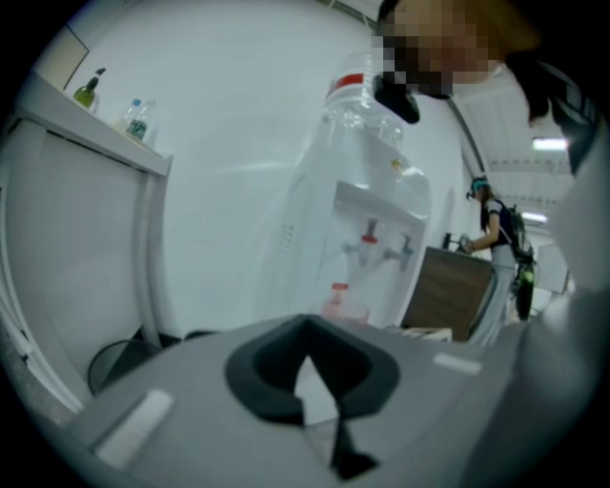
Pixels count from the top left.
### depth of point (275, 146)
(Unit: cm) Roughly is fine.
About 45 centimetres.

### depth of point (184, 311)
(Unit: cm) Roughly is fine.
About 41 centimetres.

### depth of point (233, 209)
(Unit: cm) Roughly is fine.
About 44 centimetres.

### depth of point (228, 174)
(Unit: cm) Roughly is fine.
About 42 centimetres.

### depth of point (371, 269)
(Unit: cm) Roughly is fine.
About 27 centimetres.

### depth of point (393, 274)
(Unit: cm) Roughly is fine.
About 30 centimetres.

